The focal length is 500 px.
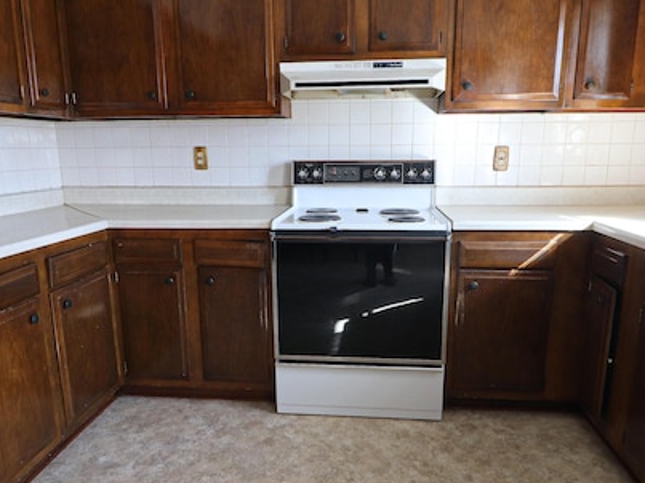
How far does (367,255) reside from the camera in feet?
7.01

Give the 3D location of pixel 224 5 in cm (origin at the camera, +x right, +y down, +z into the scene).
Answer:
(-44, -108, 232)

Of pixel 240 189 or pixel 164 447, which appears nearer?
pixel 164 447

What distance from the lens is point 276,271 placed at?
221 centimetres

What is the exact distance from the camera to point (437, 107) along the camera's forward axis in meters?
2.54

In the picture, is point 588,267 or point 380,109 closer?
point 588,267

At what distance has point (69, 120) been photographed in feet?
8.61

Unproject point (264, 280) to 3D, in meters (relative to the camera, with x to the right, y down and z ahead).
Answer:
(-0.26, 0.18, 2.27)

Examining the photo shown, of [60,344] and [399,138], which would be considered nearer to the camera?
[60,344]

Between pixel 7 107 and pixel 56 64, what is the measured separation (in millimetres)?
424

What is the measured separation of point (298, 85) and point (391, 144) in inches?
23.4

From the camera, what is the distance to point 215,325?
236cm

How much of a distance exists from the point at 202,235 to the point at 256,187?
1.85 ft

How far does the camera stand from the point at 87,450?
6.78ft

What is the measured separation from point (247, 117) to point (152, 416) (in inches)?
58.7

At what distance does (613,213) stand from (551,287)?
0.49 meters

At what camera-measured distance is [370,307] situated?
2.19m

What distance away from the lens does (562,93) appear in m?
2.24

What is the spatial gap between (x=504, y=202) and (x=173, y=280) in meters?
1.72

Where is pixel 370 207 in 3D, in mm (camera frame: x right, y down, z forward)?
(250, -178, 2617)

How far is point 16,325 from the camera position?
173 cm
